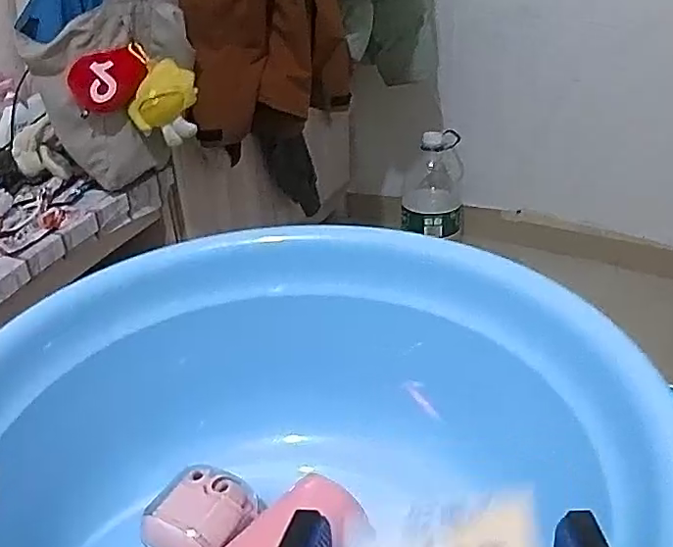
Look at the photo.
(1) Checking: how far is the surface at (570, 252) from my camera right now? Answer in m. Round it.
Solution: Approx. 1.5 m.
(2) Work out how much farther the surface at (335, 205) lies from the camera than the surface at (411, 452) does. Answer in m. Round it.
Solution: Approx. 1.5 m.
(3) Which sits further from the lens, the surface at (616, 34) or the surface at (368, 132)?
Solution: The surface at (368, 132).
